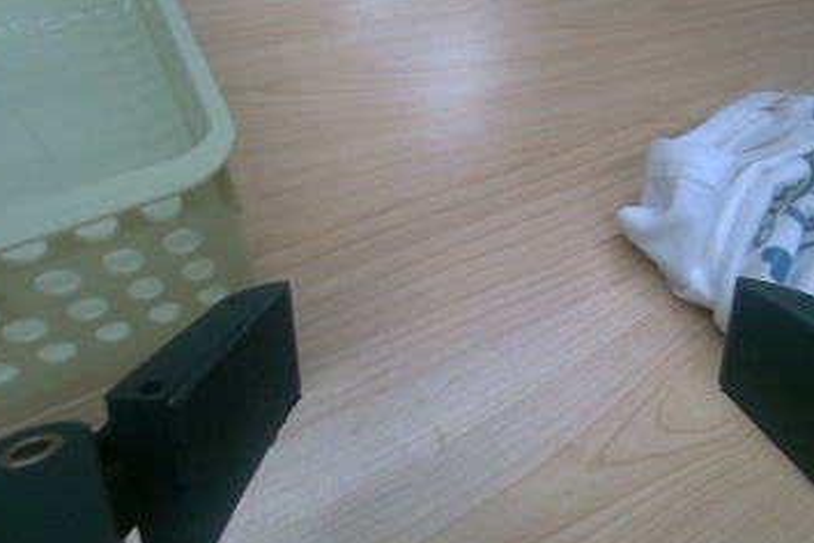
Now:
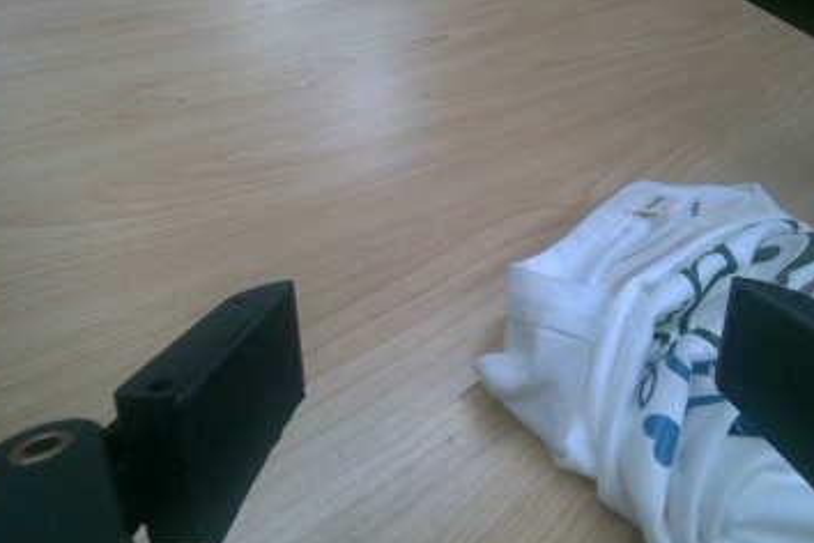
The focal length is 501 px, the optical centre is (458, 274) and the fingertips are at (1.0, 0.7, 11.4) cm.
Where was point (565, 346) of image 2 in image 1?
[700, 193]
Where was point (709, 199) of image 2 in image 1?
out of view
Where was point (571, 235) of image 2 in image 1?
[702, 127]
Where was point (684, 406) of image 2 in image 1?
[797, 245]
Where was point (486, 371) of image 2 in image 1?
[626, 218]
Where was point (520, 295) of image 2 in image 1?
[662, 158]
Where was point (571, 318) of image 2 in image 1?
[707, 172]
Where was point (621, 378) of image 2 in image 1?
[742, 230]
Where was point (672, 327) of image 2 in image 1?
[786, 201]
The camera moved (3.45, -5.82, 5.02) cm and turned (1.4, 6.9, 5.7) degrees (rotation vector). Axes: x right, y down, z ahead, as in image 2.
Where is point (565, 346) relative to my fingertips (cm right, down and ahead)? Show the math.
Match in image 1: (700, 193)
Lens distortion: small
With the camera's turn undone = (700, 193) rotated by (-1.4, -6.9, -5.7) degrees = (621, 190)
Parallax in y = 190 - 346 = -156 px
Pixels from centre = 190 - 274 = -84 px
Depth = (focal length * move down - pixels from centre * move ahead) / parallax = (501 * (-5.82) - (-84) * 5.02) / (-156) = (-2915.82 - (-421.68)) / (-156) = -2494.14 / (-156) = 16.0 cm
Right of the camera = (x - centre x) * depth / focal length = (565 - 458) * 16.0 / 501 = 3.4 cm
Down from the camera = (y - centre y) * depth / focal length = (346 - 274) * 16.0 / 501 = 2.3 cm
Offset = (right, down, depth) - fingertips = (3.4, 2.3, 16.0) - (1.0, 0.7, 11.4) = (2.4, 1.6, 4.6) cm
Between the fingers? no
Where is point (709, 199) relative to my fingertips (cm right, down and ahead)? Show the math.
Match in image 1: out of view, so can't triangulate
Estimated depth ≈ 20.7 cm
Right of the camera = (x - centre x) * depth / focal length = (709 - 458) * 20.7 / 501 = 10.4 cm
Down from the camera = (y - centre y) * depth / focal length = (199 - 274) * 20.7 / 501 = -3.1 cm
Offset = (right, down, depth) - fingertips = (10.4, -3.1, 20.7) - (1.0, 0.7, 11.4) = (9.4, -3.8, 9.3) cm
Between the fingers? no
